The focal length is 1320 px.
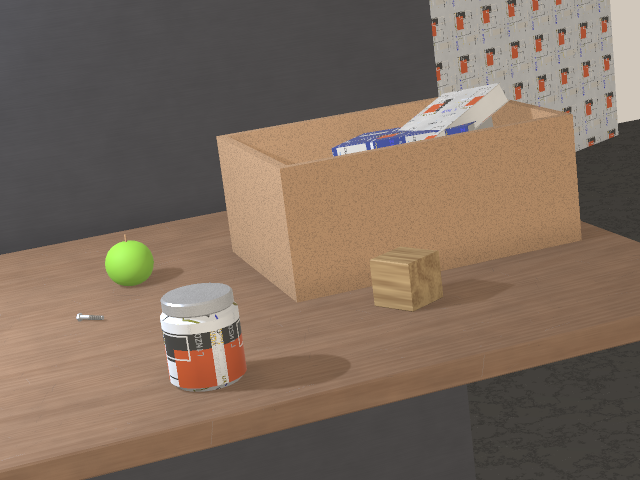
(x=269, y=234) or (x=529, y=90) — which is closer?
(x=269, y=234)

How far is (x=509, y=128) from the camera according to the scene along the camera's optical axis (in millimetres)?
1683

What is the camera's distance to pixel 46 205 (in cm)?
207.3

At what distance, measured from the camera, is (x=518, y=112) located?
5.989 ft

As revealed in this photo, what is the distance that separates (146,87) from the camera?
2088 millimetres

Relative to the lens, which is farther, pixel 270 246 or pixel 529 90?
pixel 529 90

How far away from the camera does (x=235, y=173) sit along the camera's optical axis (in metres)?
1.806

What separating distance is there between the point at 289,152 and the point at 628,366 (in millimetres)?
2041

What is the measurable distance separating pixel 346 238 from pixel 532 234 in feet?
0.850

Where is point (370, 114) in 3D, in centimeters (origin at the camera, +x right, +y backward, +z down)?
(7.4, -192.6, -18.3)

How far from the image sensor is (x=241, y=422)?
1.310m

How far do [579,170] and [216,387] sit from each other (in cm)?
487.3

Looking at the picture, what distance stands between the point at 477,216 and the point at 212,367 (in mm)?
482

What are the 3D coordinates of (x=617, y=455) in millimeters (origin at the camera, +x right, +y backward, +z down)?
(705, -3132, 510)

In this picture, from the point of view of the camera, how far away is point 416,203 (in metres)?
1.662

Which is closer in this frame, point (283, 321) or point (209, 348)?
point (209, 348)

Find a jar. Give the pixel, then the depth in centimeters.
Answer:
[202, 337], 135.5 centimeters

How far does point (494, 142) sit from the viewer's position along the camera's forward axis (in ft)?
5.513
